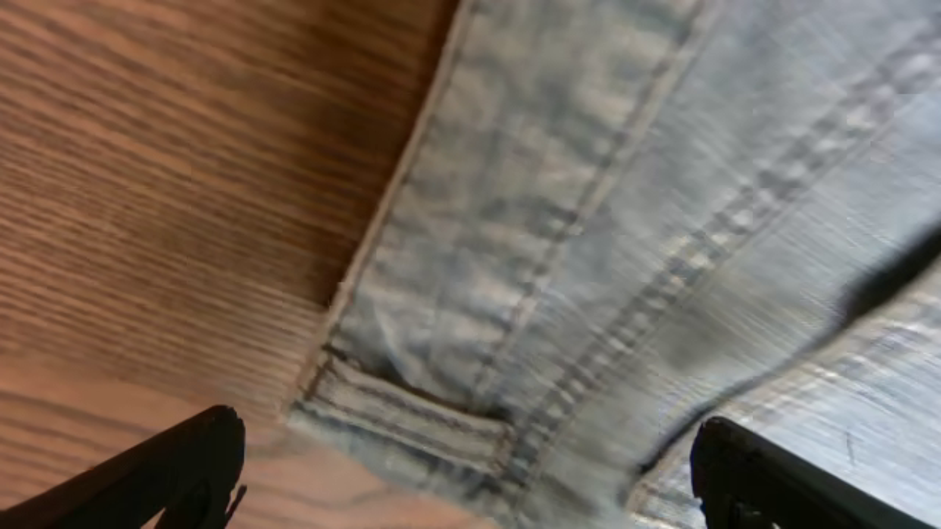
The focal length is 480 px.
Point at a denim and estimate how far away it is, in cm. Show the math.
Position in the image: (668, 177)
Edges: (355, 263), (890, 263)
Size in the image = 890 - 355 = 535 px
True size ~ 12.2 cm
Distance from the camera = focal length * true size / size in the image = 480 * 12.2 / 535 = 10.9 cm
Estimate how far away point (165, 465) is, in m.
0.07
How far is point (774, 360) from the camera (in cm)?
11.8
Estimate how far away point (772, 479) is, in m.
0.07
